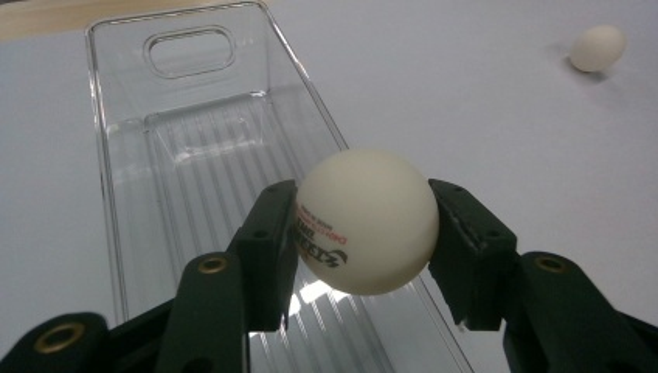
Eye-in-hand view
[request] What distance is the surface at (x=542, y=64) from the camera at, in cm? Format: JSON
[reply] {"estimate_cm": 32}
[request] What depth would a depth sensor at the camera report for the surface at (x=467, y=24), in cm? Format: JSON
[reply] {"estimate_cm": 34}
[request] Given 5 cm, is the surface at (x=492, y=246) nearer the camera than that? Format: JSON
[reply] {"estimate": false}
[request] What depth would a depth sensor at the camera report for the surface at (x=331, y=250), in cm? Format: JSON
[reply] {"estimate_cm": 7}
[request] Along the viewing direction, how far away is the surface at (x=27, y=230), in cm? Format: JSON
[reply] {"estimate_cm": 20}
[request] the surface at (x=630, y=80) further from lens than the surface at (x=640, y=188)
Format: JSON
[reply] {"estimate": true}
